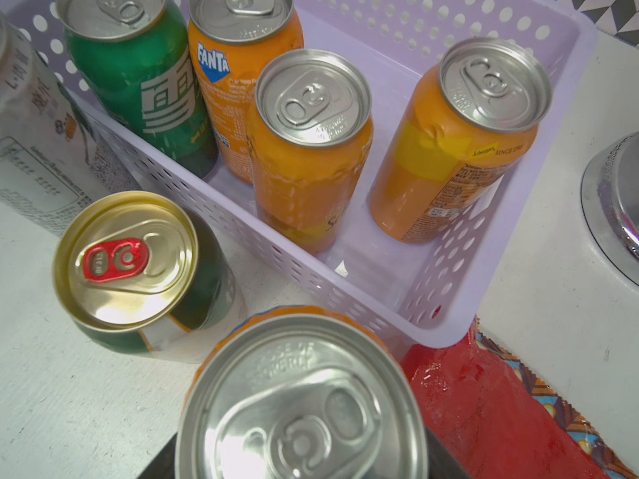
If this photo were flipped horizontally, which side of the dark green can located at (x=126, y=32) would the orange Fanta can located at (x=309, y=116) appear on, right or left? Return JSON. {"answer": "left"}
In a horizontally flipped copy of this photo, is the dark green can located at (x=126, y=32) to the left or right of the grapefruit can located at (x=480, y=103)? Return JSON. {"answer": "right"}
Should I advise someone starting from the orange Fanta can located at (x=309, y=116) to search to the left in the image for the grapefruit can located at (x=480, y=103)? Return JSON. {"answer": "no"}
